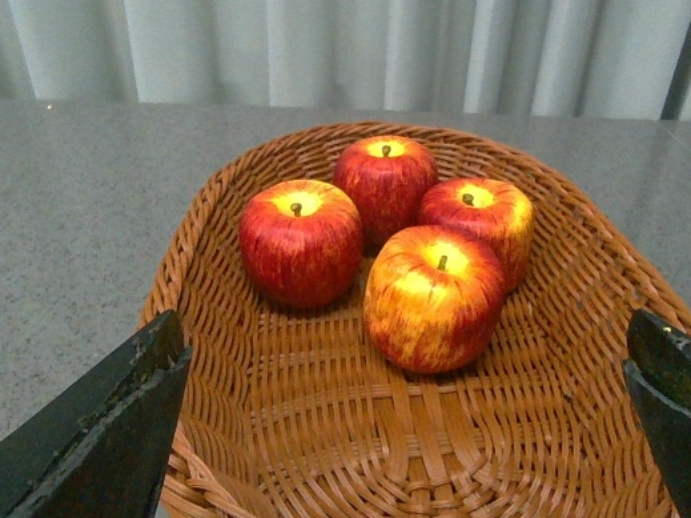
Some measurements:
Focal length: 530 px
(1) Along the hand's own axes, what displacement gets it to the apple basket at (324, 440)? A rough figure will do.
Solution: 2 cm to the left / 14 cm down / 8 cm forward
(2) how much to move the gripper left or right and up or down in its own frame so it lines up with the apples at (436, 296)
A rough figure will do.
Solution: 3 cm to the right / 9 cm down
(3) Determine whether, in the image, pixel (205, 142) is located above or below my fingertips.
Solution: above
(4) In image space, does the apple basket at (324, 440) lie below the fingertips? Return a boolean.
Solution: true
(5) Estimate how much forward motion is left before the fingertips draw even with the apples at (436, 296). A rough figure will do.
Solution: approximately 11 cm
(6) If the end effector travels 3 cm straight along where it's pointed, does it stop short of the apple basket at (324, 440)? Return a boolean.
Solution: true
